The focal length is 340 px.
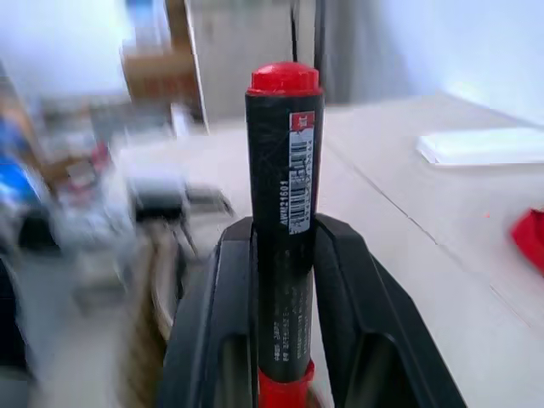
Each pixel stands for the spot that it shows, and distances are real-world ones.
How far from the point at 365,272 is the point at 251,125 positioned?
41 millimetres

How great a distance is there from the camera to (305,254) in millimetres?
88

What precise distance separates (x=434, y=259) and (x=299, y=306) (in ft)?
0.969

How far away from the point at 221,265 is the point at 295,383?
0.197 feet

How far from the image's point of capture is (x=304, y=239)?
0.087m

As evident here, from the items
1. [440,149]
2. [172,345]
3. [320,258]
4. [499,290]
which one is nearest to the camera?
[172,345]

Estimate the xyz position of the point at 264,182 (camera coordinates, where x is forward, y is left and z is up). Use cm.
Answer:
(8.0, 0.1, 0.5)

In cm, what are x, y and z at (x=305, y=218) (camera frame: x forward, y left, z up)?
(8.4, -1.0, -0.4)

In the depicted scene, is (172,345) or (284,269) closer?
(172,345)

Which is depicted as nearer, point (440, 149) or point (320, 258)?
point (320, 258)

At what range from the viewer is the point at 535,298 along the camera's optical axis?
11.73 inches

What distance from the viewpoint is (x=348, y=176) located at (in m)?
0.493

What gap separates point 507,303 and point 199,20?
3.075 ft

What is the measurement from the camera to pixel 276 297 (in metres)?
0.091

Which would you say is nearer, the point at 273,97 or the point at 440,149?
the point at 273,97

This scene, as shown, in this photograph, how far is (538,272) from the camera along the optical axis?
32.4 centimetres

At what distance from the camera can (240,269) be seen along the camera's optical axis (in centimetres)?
6.8

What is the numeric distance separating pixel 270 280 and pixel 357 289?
3.0 cm

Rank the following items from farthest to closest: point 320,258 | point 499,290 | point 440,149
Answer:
point 440,149 > point 499,290 > point 320,258

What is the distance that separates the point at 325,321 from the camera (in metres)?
0.074

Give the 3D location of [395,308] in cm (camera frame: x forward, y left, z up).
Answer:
(6.3, -2.4, -2.0)

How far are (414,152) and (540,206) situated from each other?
7.36 inches

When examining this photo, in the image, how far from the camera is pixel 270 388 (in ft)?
0.343
